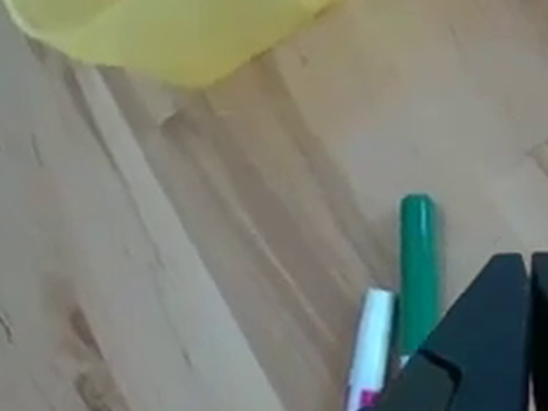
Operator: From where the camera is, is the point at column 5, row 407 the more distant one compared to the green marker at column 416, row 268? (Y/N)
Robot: Y
